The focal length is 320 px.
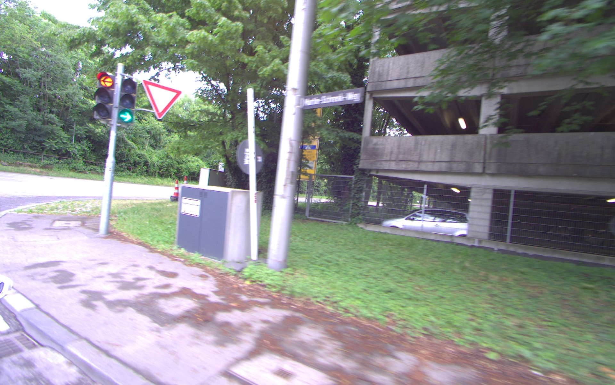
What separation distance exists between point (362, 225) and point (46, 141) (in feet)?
94.5

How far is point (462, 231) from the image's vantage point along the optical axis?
10.9 m

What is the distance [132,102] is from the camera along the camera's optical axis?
6.53 metres

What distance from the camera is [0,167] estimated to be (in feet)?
77.1

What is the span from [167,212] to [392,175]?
7.82 meters

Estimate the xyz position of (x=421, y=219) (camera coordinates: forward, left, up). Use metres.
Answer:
(10.88, -3.88, -0.62)

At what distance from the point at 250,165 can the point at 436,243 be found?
23.2 feet

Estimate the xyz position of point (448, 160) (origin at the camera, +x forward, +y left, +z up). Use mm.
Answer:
(10377, -4601, 1293)

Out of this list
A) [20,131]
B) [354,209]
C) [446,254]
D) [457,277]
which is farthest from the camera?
[20,131]

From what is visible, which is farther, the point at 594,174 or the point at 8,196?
the point at 8,196

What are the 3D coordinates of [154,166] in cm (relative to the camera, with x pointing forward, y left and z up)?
(3555, 1741, 374)

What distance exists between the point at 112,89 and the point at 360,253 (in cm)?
610

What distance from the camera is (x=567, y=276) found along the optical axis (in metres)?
6.17

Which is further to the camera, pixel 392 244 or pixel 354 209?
pixel 354 209

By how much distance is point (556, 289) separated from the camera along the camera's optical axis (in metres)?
5.35

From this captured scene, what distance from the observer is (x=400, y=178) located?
1135cm

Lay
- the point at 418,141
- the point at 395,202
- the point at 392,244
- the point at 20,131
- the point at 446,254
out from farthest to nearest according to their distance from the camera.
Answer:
the point at 20,131 → the point at 395,202 → the point at 418,141 → the point at 392,244 → the point at 446,254

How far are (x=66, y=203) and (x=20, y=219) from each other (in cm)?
382

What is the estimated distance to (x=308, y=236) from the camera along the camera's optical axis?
28.7 ft

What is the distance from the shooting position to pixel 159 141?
128 feet

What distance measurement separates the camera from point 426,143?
35.4ft

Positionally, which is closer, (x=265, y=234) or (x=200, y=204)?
(x=200, y=204)

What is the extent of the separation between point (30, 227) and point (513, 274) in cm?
1005
